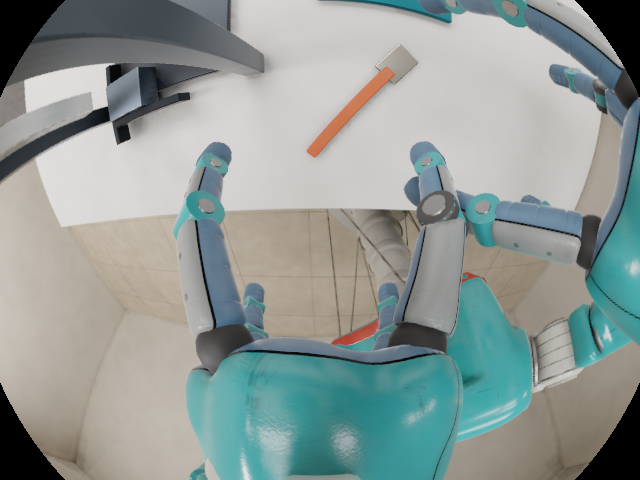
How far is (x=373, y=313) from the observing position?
202.5 centimetres

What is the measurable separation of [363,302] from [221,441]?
6.563 ft

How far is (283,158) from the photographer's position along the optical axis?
0.910 ft

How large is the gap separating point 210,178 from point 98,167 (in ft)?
1.58

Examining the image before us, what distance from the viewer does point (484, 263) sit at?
5.302 feet

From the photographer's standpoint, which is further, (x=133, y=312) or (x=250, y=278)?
(x=133, y=312)

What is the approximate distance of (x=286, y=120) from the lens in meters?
0.24

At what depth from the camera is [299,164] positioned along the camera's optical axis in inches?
11.16

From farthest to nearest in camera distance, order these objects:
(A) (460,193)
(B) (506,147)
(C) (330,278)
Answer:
(C) (330,278), (B) (506,147), (A) (460,193)

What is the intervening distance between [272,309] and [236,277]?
52.5 centimetres

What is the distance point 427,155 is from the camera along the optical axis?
0.08 metres

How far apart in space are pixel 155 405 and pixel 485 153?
3205mm

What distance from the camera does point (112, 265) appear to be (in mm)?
1694

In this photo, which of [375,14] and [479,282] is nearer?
[375,14]

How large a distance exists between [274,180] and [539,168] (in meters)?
0.53

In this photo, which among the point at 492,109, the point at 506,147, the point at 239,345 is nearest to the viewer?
the point at 239,345

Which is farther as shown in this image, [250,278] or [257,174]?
[250,278]

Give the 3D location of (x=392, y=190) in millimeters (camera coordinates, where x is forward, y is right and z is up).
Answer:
(306, 112, 76)

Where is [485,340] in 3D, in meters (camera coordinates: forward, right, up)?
(0.223, 0.248, -0.151)

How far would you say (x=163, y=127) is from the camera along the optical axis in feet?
0.76

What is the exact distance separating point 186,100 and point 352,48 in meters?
0.22

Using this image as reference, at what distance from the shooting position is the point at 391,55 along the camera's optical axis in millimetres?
182

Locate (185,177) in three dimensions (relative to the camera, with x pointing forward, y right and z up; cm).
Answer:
(28.7, -22.0, 10.2)
